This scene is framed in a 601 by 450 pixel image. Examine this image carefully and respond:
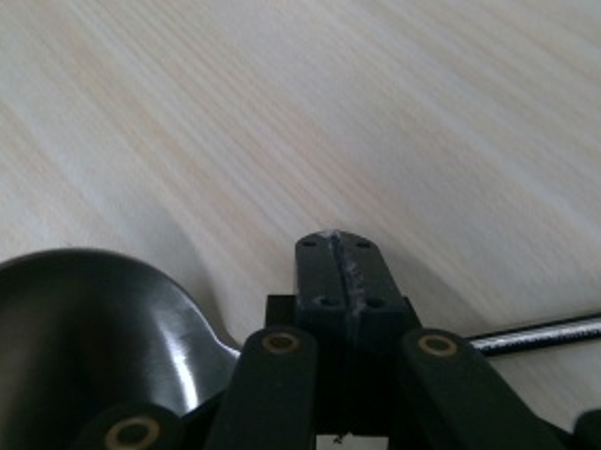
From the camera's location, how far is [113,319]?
0.10m

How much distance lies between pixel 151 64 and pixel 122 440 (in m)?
0.11

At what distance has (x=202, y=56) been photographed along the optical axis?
129 millimetres

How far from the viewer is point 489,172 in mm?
116

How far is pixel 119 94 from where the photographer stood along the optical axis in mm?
130

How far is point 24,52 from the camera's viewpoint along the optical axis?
13.6 cm

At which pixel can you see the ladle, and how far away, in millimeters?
[37, 361], 95 millimeters

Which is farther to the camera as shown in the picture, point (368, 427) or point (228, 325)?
point (228, 325)

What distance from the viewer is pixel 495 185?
4.53 inches

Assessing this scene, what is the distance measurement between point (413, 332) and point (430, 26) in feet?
0.29

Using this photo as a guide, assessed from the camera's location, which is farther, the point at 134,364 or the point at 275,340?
the point at 134,364

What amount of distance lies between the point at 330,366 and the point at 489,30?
98mm

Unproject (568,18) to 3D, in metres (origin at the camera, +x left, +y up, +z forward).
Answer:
(-0.069, 0.053, 0.121)

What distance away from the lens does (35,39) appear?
5.36 inches

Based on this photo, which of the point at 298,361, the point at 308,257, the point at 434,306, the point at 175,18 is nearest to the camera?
the point at 298,361

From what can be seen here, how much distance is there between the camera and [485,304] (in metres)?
0.11

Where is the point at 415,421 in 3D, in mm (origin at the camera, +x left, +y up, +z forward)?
(-16, -28, 65)

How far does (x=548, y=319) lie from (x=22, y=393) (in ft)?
0.39
